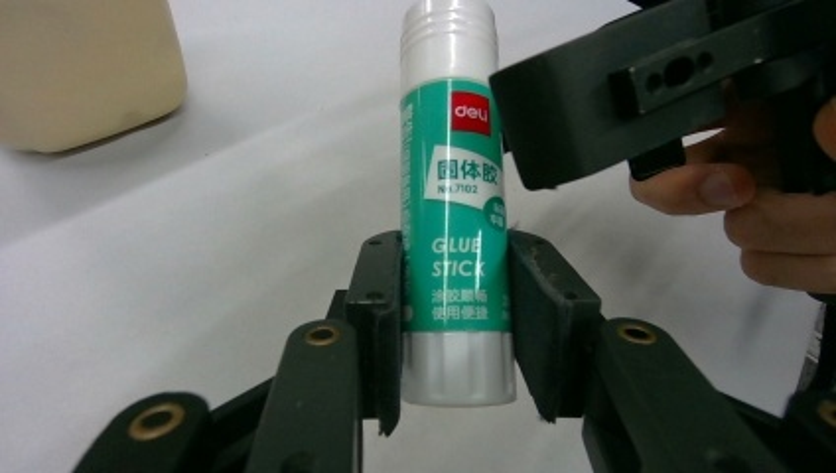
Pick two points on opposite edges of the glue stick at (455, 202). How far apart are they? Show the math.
True size ≈ 2.0 cm
Endpoints: (402, 203), (503, 202)
Size in pixels = √((503 − 402)² + (203 − 202)²) = 101 px
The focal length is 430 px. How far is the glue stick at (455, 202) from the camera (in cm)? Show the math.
Distance = focal length × true size / size in pixels = 430 × 2.0 / 101 = 8.5 cm
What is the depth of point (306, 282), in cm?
17.9
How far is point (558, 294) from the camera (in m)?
0.068
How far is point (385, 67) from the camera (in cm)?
28.2
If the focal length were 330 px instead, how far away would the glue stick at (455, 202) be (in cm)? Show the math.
Distance = focal length × true size / size in pixels = 330 × 2.0 / 101 = 6.5 cm
